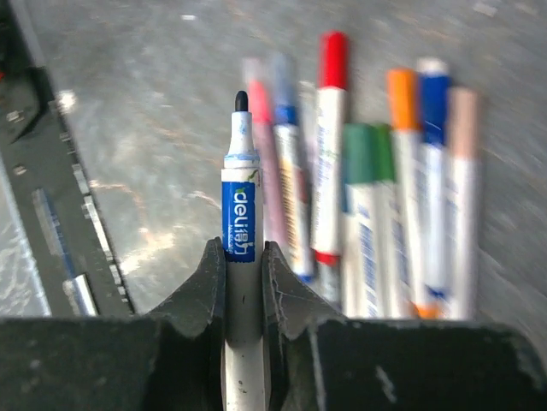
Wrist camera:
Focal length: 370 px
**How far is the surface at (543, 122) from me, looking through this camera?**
166 mm

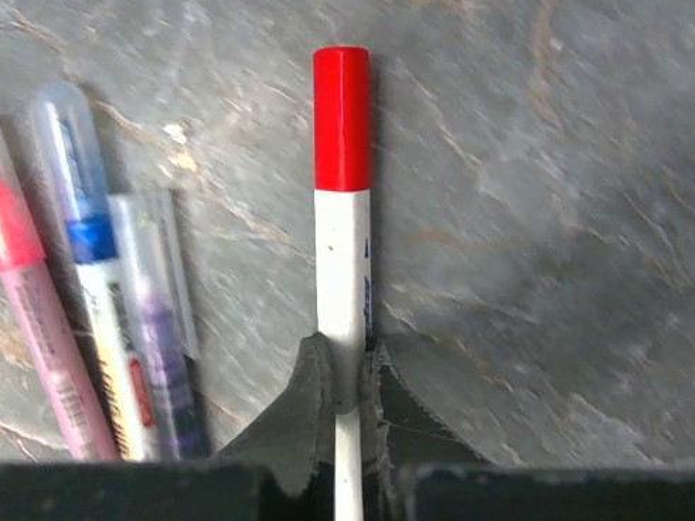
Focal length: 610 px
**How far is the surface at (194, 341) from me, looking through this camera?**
158 mm

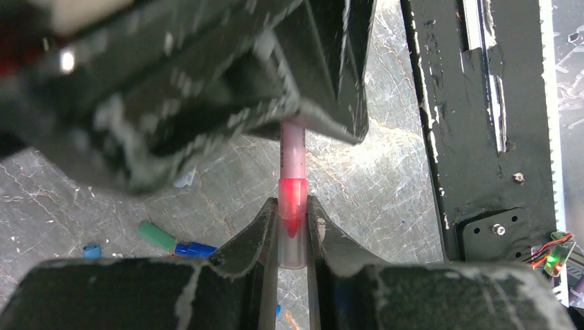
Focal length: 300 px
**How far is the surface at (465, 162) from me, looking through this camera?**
276 mm

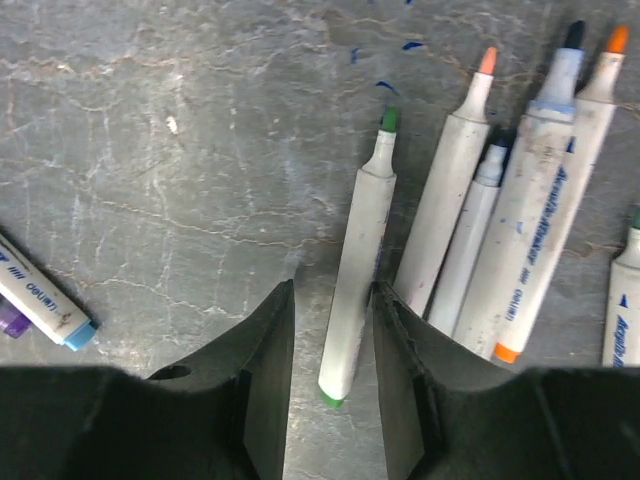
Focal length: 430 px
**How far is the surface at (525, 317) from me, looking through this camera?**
147 mm

